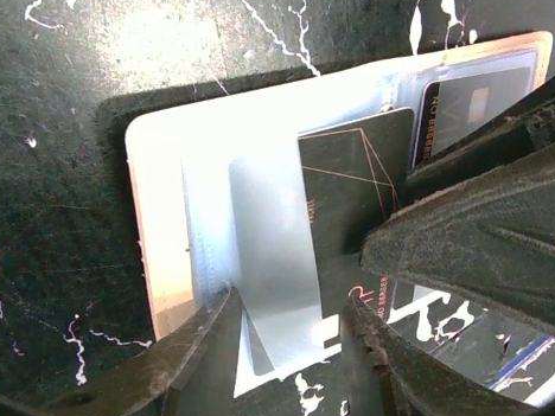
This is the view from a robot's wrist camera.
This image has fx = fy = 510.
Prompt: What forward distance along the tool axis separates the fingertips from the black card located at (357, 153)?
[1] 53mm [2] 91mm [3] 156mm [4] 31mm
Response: 4

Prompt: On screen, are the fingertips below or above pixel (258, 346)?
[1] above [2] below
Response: 1

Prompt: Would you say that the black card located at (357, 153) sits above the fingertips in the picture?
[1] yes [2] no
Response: 1

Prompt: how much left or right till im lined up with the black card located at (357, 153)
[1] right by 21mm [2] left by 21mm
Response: 1

